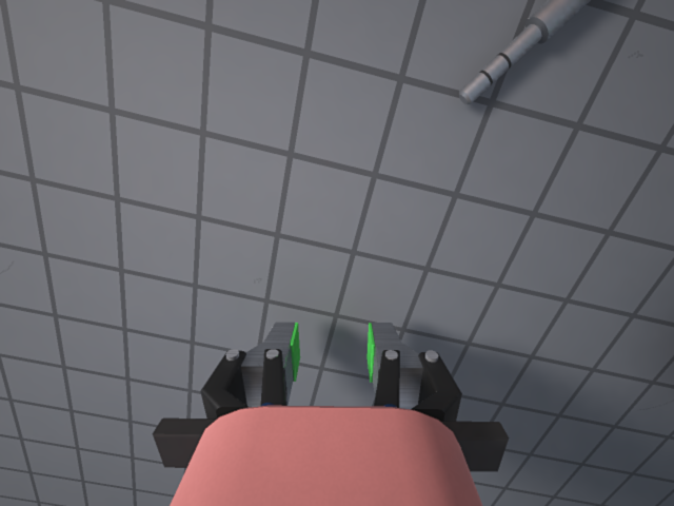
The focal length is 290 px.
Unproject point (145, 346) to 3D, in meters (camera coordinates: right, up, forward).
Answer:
(-0.107, -0.052, 0.159)

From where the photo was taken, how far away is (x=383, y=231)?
131 mm

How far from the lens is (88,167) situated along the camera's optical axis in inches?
4.86

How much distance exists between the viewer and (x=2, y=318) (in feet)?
0.51

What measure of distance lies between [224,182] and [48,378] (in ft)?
0.55

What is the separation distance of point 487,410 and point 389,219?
0.442ft

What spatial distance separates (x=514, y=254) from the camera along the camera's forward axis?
0.439ft

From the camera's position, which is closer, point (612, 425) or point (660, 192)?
point (660, 192)

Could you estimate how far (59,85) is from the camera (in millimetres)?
112

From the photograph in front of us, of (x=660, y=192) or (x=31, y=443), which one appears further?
(x=31, y=443)

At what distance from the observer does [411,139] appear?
116mm

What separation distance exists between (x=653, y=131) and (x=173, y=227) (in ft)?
0.67

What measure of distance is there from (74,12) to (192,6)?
4.3 centimetres

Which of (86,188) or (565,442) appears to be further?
(565,442)

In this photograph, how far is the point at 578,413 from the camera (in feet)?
0.56

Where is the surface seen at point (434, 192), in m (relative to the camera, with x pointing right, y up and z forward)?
(0.042, 0.026, 0.124)

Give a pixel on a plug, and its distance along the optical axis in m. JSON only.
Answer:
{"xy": [522, 43], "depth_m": 0.097}

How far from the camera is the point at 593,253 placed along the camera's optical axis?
0.435ft
